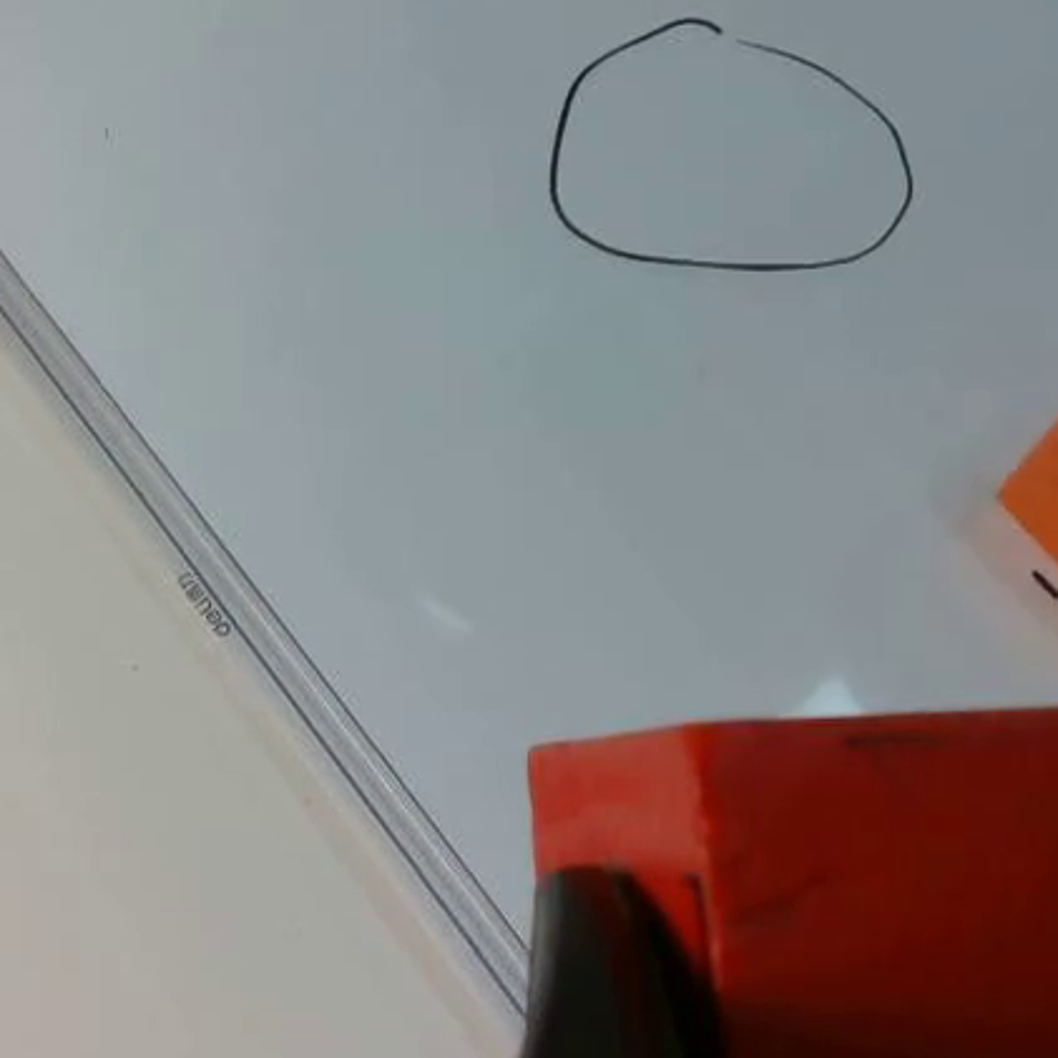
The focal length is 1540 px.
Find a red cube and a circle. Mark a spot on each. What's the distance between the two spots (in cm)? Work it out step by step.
Red cube: at (905, 888), depth ≈ 10.7 cm
Circle: at (730, 147), depth ≈ 47.4 cm
Gap across the image ≈ 15.8 cm
Depth gap = 47.4 - 10.7 = 36.7 cm
Straight-line distance = √(gap across the image² + depth gap²) = √(15.8² + 36.7²) = 40.0 cm
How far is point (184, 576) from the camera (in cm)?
42.6
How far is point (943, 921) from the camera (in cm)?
10.6
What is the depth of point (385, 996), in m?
0.383
